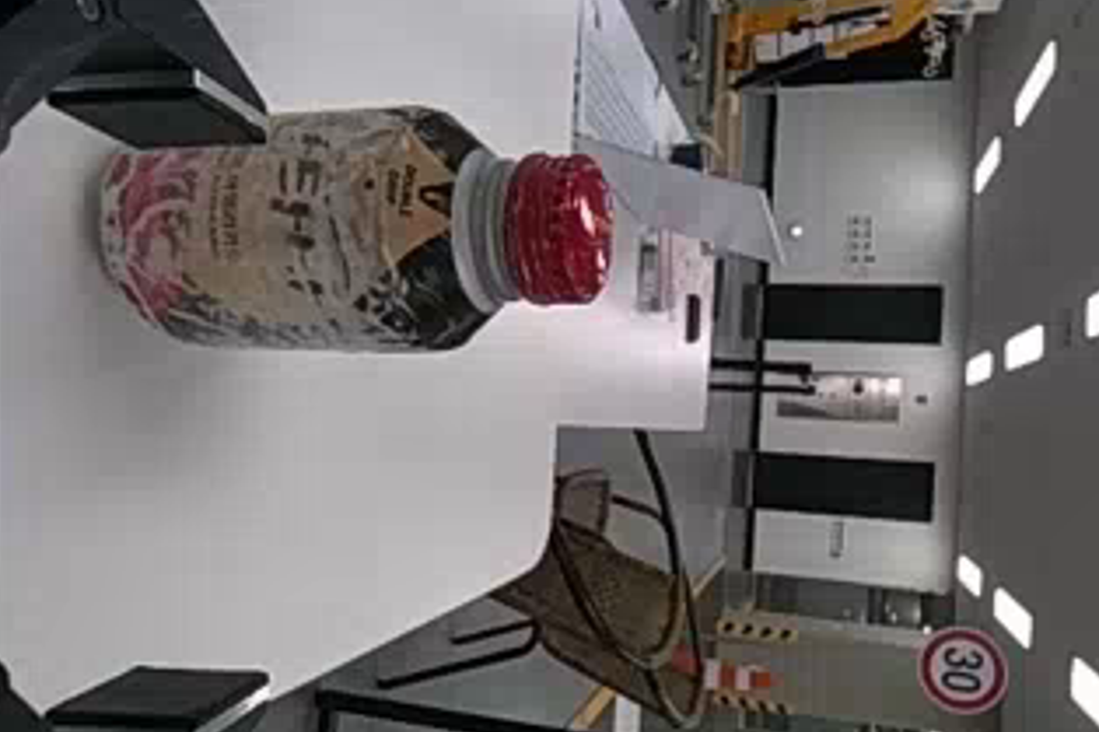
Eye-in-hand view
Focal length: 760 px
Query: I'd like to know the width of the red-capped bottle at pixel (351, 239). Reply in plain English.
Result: Probably around 6 centimeters.
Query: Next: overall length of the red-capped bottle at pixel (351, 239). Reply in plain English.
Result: Somewhere around 13 centimeters.
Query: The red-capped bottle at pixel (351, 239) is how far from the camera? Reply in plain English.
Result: Somewhere near 18 centimeters.
